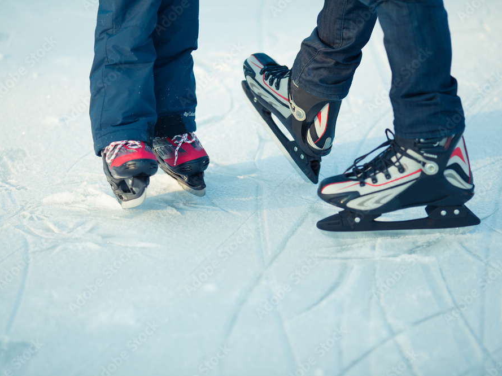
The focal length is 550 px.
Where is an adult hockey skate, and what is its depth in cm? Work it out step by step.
Position in the image: (404, 186)
Opposite edges: (323, 200), (471, 173)
Size in the image = √((471 − 323)² + (200 − 173)²) = 150 px
Real size ≈ 28.4 cm
Depth = focal length × real size ÷ size in the image = 550 × 28.4 ÷ 150 = 104.1 cm
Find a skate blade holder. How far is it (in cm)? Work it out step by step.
Position in the image: (405, 226)
Opposite edges: (317, 224), (479, 219)
Size in the image = √((479 − 317)² + (224 − 219)²) = 162 px
Real size ≈ 31.7 cm
Depth = focal length × real size ÷ size in the image = 550 × 31.7 ÷ 162 = 107.6 cm
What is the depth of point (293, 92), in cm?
121.3
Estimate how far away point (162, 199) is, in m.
1.22
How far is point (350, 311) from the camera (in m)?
0.92
